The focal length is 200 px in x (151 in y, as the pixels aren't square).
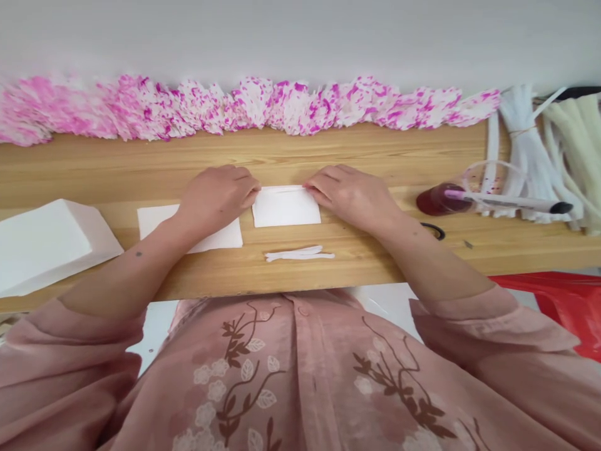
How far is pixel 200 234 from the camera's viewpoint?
7.97 inches

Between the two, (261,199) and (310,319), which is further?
(261,199)

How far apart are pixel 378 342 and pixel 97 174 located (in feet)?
1.50

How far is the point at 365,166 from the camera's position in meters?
0.33

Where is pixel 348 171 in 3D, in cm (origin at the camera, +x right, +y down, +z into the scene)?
(5.7, -8.9, 25.8)

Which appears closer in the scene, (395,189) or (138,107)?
(138,107)

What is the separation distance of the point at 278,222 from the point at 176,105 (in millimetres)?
262

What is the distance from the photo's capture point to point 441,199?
0.31 meters

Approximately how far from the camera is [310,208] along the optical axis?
0.951ft

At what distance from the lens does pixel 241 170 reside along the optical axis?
0.766 feet

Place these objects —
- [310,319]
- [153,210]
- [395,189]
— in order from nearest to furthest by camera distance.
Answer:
[310,319] → [153,210] → [395,189]

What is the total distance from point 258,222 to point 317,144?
0.642ft

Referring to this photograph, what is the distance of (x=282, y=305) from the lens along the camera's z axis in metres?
0.24

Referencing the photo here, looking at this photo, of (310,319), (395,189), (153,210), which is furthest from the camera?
(395,189)

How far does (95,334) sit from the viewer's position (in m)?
0.16

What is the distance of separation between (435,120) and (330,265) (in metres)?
0.35

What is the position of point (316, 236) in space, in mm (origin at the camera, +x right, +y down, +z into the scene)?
(20, 21, 288)

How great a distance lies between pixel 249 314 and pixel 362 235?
201mm

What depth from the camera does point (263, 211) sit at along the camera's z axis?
276 millimetres

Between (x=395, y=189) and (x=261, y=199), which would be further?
(x=395, y=189)

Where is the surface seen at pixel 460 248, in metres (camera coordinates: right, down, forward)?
(0.225, 0.043, 0.330)

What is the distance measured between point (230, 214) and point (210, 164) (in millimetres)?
137

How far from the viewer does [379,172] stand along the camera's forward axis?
1.101ft
